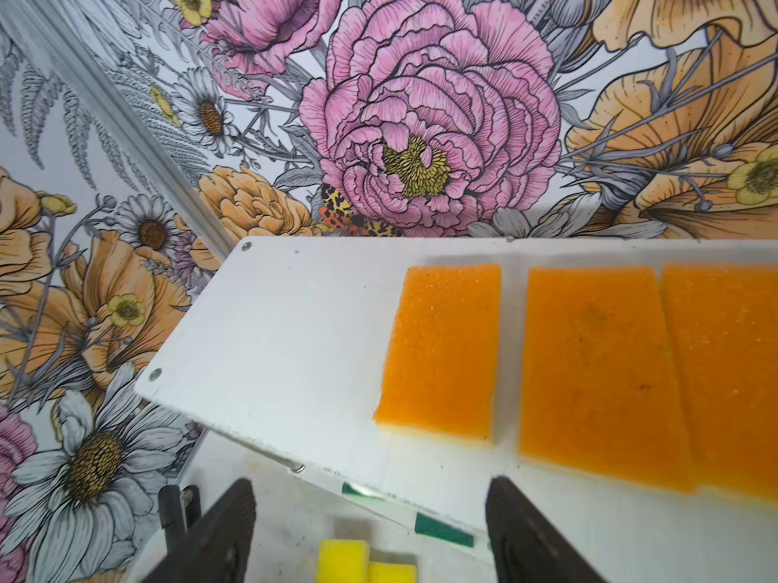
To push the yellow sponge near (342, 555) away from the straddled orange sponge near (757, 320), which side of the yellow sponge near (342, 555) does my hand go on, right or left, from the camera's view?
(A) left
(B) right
(B) right
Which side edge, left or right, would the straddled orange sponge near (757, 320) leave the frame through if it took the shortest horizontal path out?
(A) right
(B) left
(A) right
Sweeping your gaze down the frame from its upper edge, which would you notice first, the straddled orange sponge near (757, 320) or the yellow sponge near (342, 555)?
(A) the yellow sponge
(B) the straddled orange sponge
(B) the straddled orange sponge
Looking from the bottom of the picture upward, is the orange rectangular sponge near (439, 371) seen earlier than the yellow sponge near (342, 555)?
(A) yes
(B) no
(B) no
